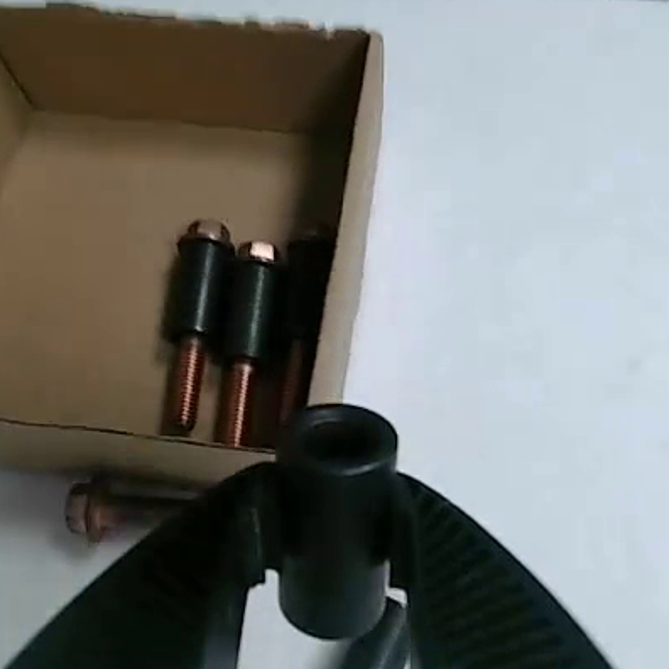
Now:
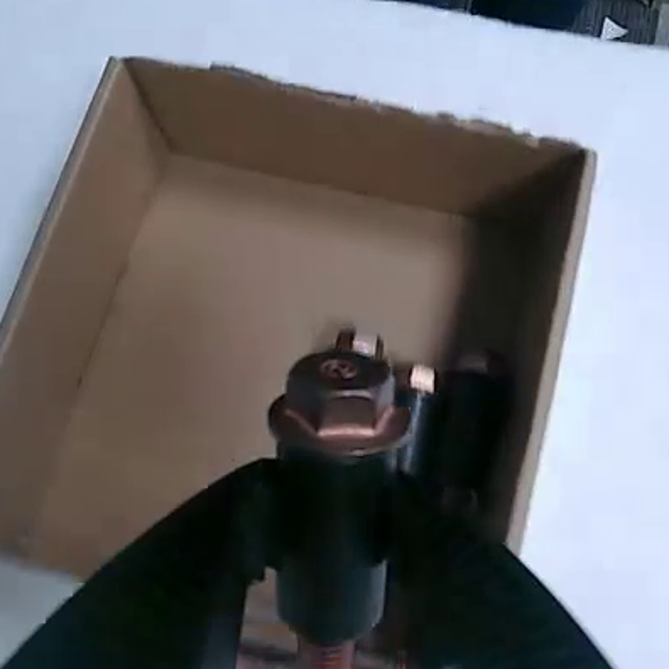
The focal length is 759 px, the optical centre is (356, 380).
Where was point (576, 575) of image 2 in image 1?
[416, 399]
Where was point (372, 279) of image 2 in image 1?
[218, 189]
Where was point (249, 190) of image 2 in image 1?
[103, 132]
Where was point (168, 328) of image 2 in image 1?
[34, 249]
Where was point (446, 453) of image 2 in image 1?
[288, 308]
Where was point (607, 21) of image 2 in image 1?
hidden
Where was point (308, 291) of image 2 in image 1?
[161, 205]
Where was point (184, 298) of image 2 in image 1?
[49, 223]
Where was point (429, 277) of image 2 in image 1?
[269, 182]
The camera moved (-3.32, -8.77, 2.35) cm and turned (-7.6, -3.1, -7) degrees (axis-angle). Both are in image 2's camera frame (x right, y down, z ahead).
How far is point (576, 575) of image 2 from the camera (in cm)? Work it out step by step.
In image 1: (416, 399)
Lens distortion: small
With the camera's turn undone = (416, 399) rotated by (7.6, 3.1, 7) degrees = (461, 308)
Parallax in y = 308 − 575 = -267 px
Pixels from centre = 308 − 380 = -72 px
Depth = (focal length × move down − pixels from centre × move ahead) ÷ parallax = (759 × (-8.77) − (-72) × 2.35) ÷ (-267) = (-6656.43 − (-169.2)) ÷ (-267) = -6487.23 ÷ (-267) = 24.3 cm
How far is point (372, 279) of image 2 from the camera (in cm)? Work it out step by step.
In image 1: (218, 189)
Lens distortion: small
With the camera's turn undone = (218, 189) rotated by (7.6, 3.1, 7) degrees = (286, 66)
Parallax in y = 66 − 279 = -213 px
Pixels from centre = 66 − 380 = -314 px
Depth = (focal length × move down − pixels from centre × move ahead) ÷ parallax = (759 × (-8.77) − (-314) × 2.35) ÷ (-213) = (-6656.43 − (-737.9)) ÷ (-213) = -5918.53 ÷ (-213) = 27.8 cm
